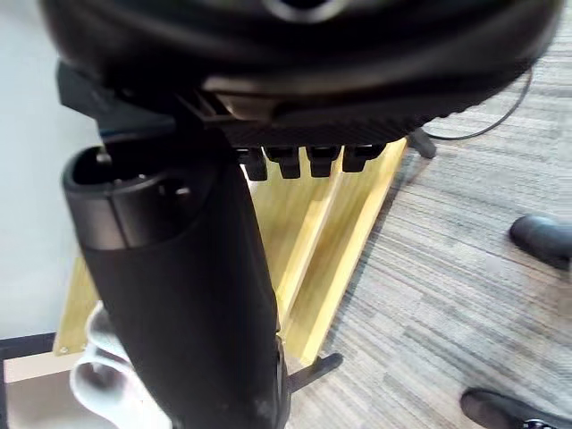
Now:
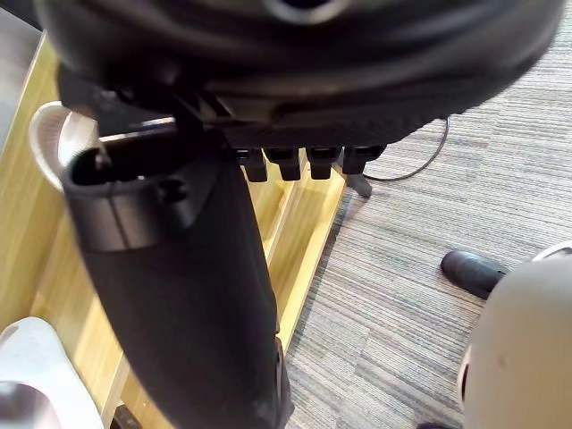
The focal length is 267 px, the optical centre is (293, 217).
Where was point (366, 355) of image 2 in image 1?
[417, 318]
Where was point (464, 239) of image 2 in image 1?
[540, 203]
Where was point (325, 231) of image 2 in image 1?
[381, 195]
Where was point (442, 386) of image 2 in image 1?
[497, 353]
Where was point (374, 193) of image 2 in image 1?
[438, 154]
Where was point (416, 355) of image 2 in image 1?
[471, 321]
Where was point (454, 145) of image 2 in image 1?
[538, 96]
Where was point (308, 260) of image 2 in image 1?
[361, 225]
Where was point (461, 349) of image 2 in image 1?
[523, 318]
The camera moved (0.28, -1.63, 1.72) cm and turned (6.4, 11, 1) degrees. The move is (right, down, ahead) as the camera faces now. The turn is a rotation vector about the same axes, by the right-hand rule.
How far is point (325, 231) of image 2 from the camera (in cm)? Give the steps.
Same point in image 1: (381, 195)
Lens distortion: small
Corrected for the turn = (381, 195) rotated by (-6.4, -11, -1) degrees = (327, 224)
Shift in y = 224 - 231 = -7 px, too small to triangulate
Depth ≈ 55.1 cm
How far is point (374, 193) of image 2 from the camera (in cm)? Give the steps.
Same point in image 1: (438, 154)
Lens distortion: small
Corrected for the turn = (438, 154) rotated by (-6.4, -11, -1) degrees = (374, 187)
Shift in y = 187 - 193 = -6 px, too small to triangulate
Depth ≈ 60.3 cm
